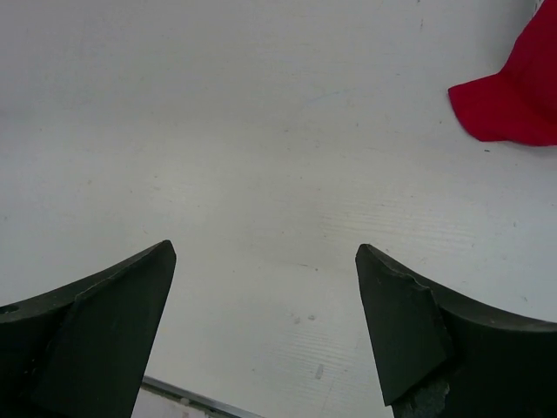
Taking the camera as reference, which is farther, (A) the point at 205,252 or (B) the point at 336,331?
(A) the point at 205,252

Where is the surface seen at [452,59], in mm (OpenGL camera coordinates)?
(177, 158, -344)

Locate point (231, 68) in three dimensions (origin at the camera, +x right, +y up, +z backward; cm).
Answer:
(-5.8, 17.6, -41.0)

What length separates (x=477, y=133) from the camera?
0.33 m

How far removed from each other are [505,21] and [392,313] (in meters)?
0.37

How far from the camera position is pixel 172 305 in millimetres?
381

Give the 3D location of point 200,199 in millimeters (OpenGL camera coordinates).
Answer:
(-90, 16, -393)

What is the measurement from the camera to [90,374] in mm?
86

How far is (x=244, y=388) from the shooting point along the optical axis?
1.136 feet

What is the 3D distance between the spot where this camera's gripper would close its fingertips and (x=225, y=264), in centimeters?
23.3

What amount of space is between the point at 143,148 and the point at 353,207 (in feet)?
0.88

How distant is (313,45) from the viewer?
0.39 m

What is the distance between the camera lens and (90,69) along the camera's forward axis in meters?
0.47

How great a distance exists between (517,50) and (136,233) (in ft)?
1.40

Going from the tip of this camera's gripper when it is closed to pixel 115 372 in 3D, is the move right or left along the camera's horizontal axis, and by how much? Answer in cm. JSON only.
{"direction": "left", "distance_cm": 4.2}

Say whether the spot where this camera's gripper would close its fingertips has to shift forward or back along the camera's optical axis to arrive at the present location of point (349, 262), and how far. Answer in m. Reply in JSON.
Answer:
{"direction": "forward", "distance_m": 0.190}

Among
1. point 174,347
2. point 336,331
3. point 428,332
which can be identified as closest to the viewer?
point 428,332

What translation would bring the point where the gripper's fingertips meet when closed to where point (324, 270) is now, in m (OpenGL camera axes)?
(0.052, -0.040, -0.195)

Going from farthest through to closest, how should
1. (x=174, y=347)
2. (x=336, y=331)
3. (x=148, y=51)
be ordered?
(x=148, y=51) > (x=174, y=347) > (x=336, y=331)

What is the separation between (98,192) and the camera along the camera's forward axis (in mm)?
433

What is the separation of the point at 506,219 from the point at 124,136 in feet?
1.44

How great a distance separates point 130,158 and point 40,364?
0.40 meters

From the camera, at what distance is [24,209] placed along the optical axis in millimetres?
460

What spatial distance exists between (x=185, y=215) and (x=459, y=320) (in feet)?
1.17

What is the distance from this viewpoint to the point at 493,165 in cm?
31.9

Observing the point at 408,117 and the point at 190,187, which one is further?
the point at 190,187

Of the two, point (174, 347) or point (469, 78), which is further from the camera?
point (174, 347)
